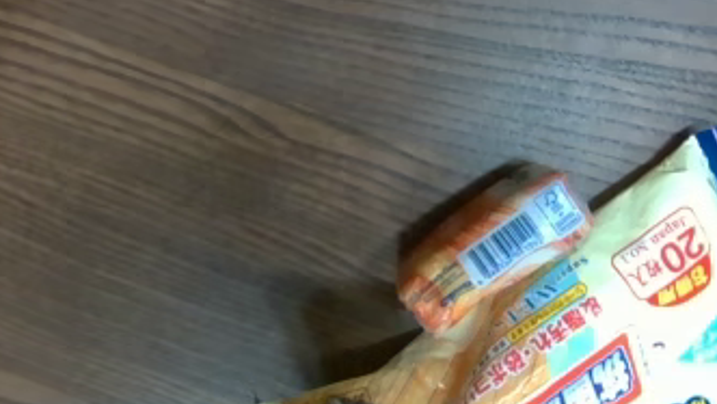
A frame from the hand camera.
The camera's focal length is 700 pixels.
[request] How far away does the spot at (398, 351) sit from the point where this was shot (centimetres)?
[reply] 31.4 centimetres
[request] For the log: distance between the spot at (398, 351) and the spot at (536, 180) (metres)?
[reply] 0.105 metres
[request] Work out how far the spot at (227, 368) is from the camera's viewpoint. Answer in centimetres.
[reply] 32.0 centimetres
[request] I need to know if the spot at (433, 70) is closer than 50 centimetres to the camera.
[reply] yep
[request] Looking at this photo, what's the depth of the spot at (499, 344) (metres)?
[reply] 0.270 metres
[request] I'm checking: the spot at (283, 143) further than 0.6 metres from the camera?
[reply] nope
